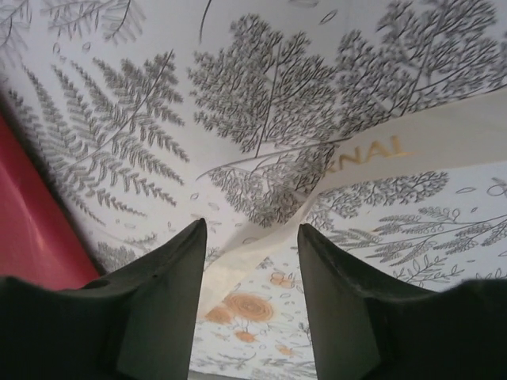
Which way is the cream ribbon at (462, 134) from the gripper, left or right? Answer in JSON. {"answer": "right"}
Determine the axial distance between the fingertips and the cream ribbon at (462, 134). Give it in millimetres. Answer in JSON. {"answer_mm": 8}
